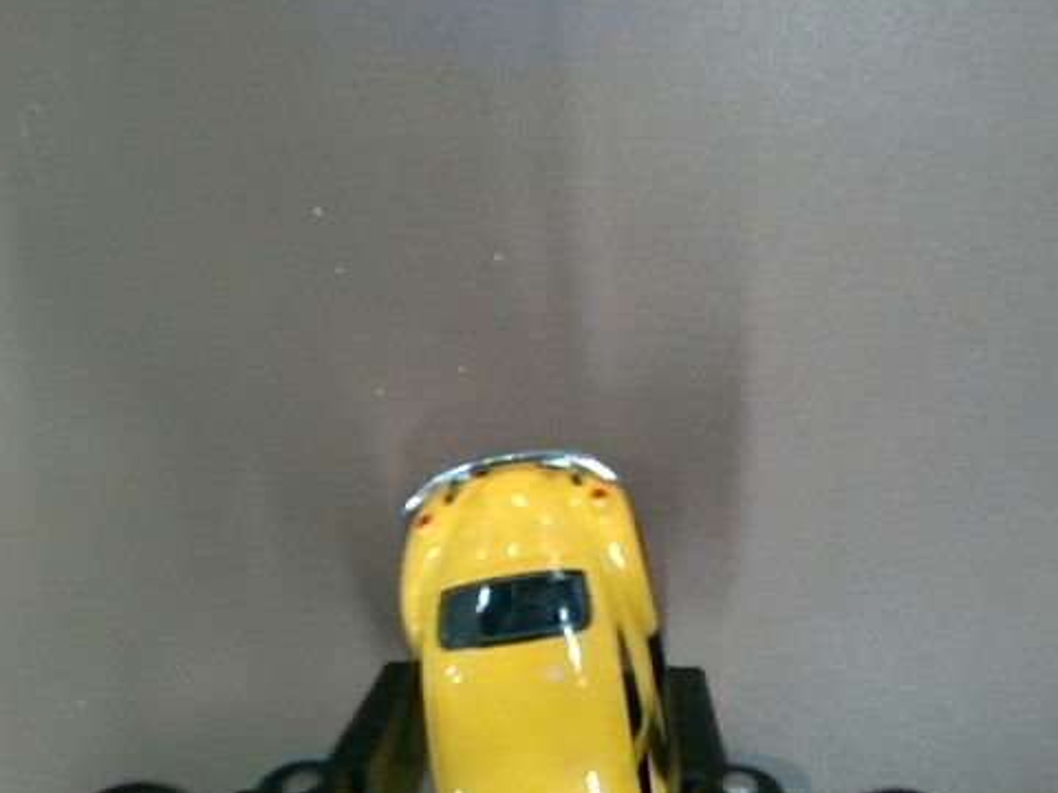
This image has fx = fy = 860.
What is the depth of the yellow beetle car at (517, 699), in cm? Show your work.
Physical span: about 3.9 cm
Opposite edges: (425, 718), (659, 672)
Span in pixels = sqrt((659 - 425)^2 + (718 - 672)^2) = 238 px
Distance = focal length * physical span / span in pixels = 860 * 3.9 / 238 = 14.1 cm
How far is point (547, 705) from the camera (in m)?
0.135
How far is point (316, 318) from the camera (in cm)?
16.6
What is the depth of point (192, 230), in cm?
16.5
